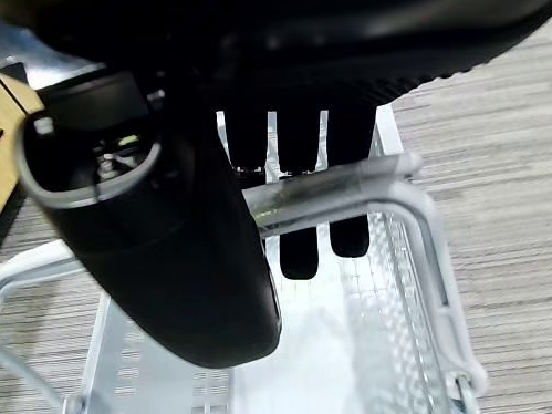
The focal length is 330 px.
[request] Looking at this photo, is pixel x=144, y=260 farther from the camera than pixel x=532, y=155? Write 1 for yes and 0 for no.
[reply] 0
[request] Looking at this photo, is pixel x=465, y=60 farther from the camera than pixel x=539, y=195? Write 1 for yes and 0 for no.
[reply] 0
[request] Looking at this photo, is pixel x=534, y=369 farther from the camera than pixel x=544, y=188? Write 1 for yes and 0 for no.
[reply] 0
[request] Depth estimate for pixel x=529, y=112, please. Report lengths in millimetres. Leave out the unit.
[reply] 968
